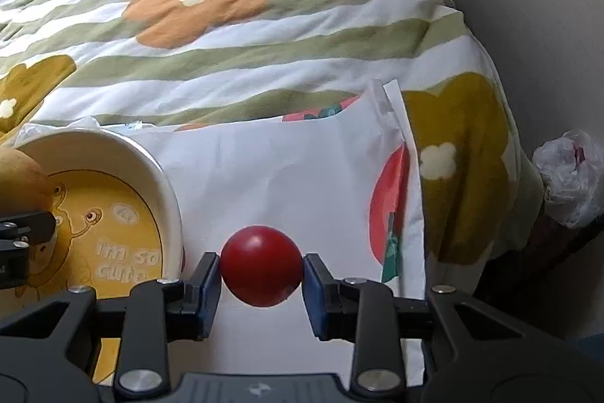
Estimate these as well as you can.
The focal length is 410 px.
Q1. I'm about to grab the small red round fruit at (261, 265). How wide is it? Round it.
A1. 1 in

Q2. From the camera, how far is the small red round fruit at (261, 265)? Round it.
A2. 5 in

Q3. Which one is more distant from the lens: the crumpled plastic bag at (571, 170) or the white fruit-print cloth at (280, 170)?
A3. the crumpled plastic bag

